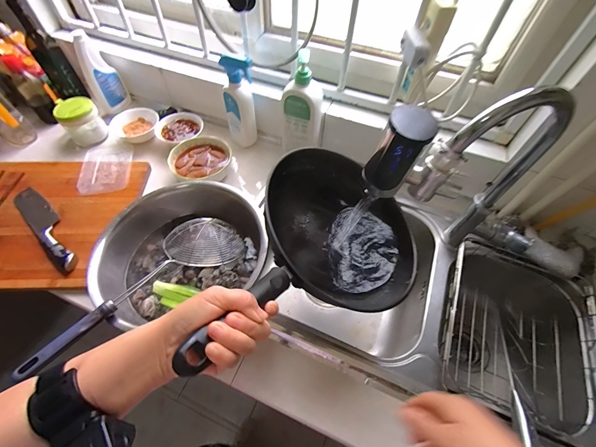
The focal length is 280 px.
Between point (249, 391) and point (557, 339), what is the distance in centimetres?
59.5

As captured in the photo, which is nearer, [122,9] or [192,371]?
[192,371]

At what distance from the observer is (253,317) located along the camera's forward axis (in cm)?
26.4

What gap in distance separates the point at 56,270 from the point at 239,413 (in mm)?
850

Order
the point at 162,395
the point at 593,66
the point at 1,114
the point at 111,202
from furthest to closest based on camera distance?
the point at 162,395, the point at 1,114, the point at 111,202, the point at 593,66

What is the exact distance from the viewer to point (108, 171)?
719mm

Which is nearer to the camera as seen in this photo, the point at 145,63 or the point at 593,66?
the point at 593,66

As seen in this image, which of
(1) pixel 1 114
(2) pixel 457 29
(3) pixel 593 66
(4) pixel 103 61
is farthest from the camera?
(4) pixel 103 61

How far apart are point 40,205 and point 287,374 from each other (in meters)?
0.672

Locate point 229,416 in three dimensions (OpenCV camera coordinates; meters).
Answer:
(-0.260, 0.734, 1.065)

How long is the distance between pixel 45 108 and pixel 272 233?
2.955 ft

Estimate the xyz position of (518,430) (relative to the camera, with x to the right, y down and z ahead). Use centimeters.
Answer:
(31.1, 29.2, 39.4)

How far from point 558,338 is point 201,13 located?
1070 millimetres

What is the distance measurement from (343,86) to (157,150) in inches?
21.49

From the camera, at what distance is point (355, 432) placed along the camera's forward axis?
17.08 inches

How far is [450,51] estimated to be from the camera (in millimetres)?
536

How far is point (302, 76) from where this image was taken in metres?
0.591

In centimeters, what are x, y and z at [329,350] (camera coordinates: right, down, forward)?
(5.7, 22.7, 50.2)

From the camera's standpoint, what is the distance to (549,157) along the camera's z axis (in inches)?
21.51

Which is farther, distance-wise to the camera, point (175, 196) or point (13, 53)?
point (13, 53)

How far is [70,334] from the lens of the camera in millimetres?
376

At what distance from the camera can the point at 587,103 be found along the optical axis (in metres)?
0.466

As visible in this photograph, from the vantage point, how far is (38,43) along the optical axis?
31.67 inches
